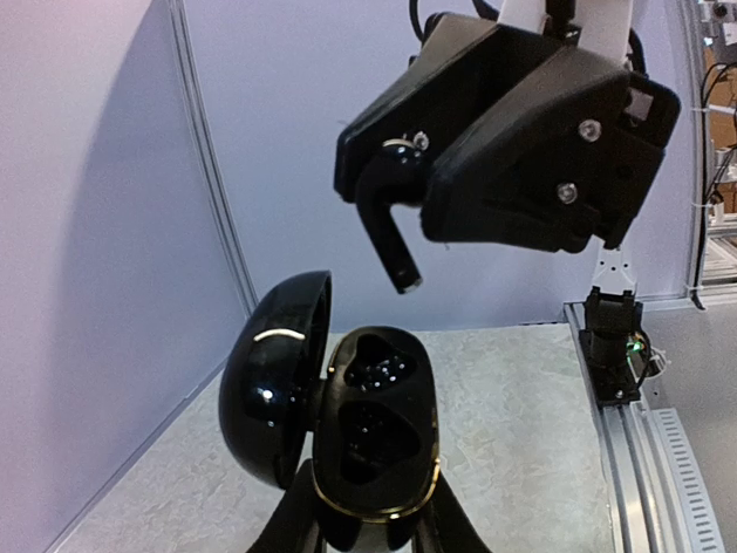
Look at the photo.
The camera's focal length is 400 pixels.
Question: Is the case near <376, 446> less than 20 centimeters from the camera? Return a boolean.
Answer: true

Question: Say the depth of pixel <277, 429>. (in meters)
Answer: Approximately 0.071 meters.

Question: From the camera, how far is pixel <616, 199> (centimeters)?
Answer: 11.8 centimeters.

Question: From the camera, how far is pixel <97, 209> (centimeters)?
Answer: I'd say 57.4 centimeters.

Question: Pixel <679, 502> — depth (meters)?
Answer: Its depth is about 0.304 meters.

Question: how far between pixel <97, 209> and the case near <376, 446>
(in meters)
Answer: Looks like 0.704 meters.

